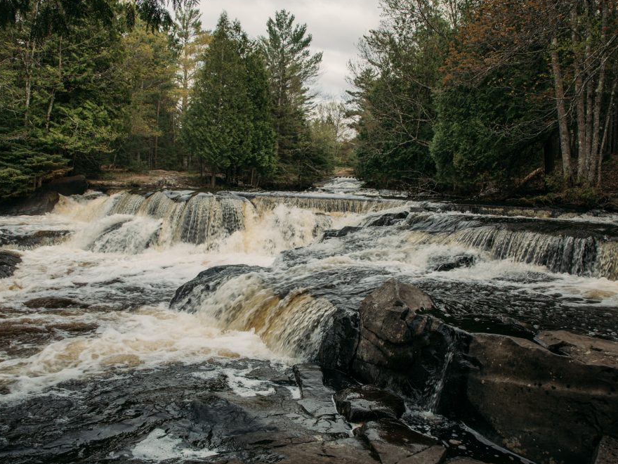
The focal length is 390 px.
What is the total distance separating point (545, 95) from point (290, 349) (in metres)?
11.3

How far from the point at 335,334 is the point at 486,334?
1660 mm

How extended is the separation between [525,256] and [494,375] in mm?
4986

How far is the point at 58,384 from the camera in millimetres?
3940

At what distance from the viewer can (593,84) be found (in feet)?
43.7

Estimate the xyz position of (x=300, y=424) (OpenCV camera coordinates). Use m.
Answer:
(-0.08, 1.63, 3.28)

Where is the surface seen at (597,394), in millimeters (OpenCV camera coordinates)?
(2102, 1178, 2869)

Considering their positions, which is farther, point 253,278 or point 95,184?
point 95,184

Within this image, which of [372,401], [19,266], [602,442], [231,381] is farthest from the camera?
[19,266]

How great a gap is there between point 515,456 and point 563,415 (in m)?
0.47

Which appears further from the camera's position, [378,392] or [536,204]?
[536,204]

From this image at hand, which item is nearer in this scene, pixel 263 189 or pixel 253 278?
pixel 253 278

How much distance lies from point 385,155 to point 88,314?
16.2 m

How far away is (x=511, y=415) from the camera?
123 inches

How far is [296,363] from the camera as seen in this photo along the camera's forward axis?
15.3 ft

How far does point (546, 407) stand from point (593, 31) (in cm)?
755

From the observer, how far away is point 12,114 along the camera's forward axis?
15.7 metres

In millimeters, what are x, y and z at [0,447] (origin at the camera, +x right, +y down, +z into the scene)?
(-2369, 1651, 2921)

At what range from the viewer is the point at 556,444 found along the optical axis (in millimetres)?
2895

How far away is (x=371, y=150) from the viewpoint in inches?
789

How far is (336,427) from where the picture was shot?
10.7 ft

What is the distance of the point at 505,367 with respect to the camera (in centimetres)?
331

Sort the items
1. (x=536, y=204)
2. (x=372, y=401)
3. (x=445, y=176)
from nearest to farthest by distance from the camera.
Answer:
(x=372, y=401)
(x=536, y=204)
(x=445, y=176)
